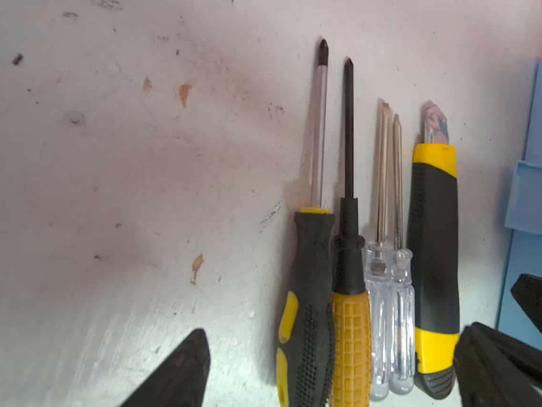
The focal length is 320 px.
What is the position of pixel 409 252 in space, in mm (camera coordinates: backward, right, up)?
(-172, 79, -26)

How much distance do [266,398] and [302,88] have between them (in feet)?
0.440

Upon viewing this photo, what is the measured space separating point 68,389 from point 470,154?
235 mm

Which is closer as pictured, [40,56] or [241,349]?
[40,56]

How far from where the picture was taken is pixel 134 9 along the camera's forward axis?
0.118m

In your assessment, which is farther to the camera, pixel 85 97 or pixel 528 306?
pixel 528 306

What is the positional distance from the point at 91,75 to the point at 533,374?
18.7cm

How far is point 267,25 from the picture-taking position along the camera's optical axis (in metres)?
0.136

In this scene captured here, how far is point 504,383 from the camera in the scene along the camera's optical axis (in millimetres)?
67

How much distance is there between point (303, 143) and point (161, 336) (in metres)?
0.093

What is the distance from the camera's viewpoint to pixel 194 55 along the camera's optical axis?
127 millimetres

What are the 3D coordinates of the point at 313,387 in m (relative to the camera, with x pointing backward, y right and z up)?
(-0.136, 0.019, -0.069)

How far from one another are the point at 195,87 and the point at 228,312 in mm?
87

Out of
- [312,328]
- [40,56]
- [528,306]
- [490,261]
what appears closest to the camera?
[40,56]

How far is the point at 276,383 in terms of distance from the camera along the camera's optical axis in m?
0.146

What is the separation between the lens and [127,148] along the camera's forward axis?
12.3 centimetres

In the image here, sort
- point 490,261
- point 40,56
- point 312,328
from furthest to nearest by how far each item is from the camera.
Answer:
point 490,261 > point 312,328 > point 40,56

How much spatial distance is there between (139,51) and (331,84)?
3.27 inches

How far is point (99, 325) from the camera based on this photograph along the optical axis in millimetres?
127

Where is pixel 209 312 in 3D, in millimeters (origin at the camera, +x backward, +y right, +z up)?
(-142, -23, -41)

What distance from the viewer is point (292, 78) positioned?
0.143m

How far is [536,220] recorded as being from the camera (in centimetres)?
20.4

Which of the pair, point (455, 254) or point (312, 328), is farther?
point (455, 254)
